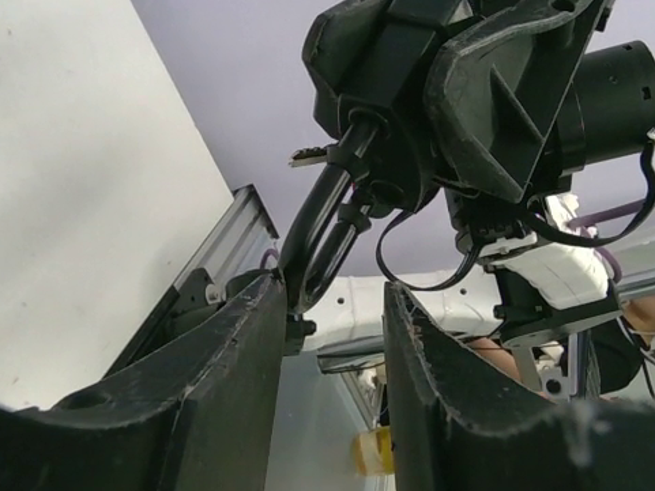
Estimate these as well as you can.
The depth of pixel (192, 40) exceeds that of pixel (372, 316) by 0.214 meters.
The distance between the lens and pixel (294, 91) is 0.785 meters.
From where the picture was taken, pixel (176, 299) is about 0.631 meters away.
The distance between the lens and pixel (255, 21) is 0.743 meters.
